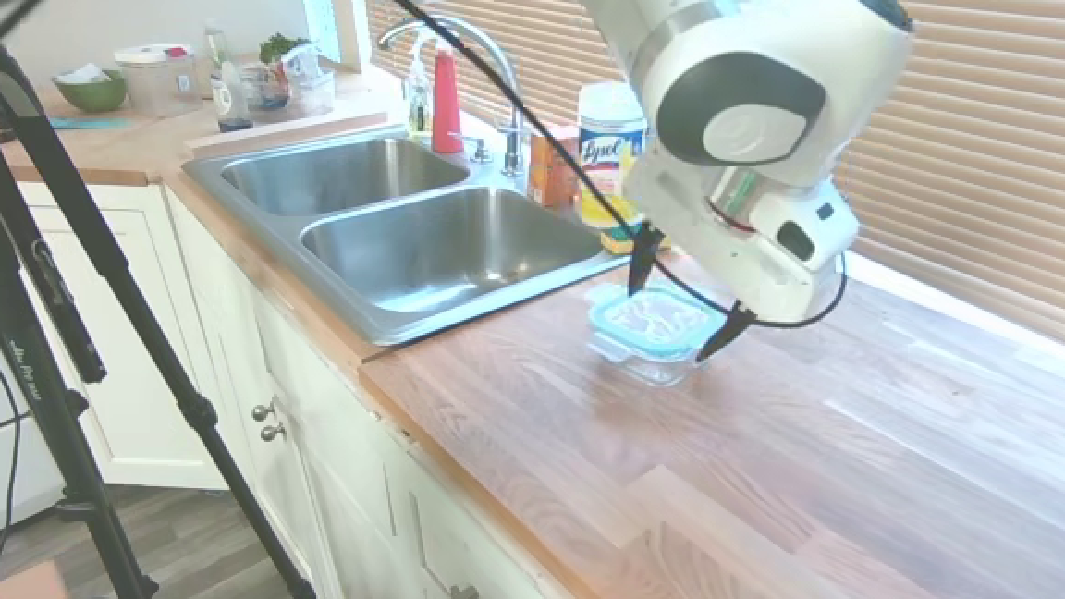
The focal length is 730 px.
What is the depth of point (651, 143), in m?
0.61
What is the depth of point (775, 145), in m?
0.46
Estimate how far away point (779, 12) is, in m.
0.43
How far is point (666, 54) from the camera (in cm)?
43.7
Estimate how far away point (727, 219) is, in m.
0.57
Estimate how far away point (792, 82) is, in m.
0.43
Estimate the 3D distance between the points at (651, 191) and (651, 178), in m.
0.01
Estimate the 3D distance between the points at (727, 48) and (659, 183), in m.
0.20
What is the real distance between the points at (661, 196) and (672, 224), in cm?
2.6
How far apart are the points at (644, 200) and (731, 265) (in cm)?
9.7
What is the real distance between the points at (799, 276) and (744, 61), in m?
0.19
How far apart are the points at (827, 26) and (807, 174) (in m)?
0.11
